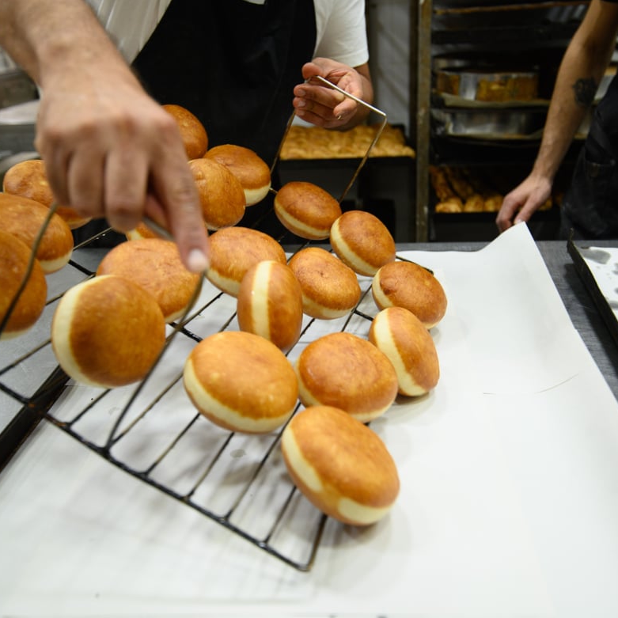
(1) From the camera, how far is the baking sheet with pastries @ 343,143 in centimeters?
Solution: 156.7
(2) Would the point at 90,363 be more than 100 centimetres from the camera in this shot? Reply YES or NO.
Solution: NO
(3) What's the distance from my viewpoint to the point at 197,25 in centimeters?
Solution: 80.3
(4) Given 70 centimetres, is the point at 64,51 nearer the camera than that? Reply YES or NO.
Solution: YES
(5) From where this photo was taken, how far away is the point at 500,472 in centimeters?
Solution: 52.6
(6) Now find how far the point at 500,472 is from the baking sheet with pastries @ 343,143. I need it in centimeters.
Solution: 117.0
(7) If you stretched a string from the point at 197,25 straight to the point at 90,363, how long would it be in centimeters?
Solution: 51.7
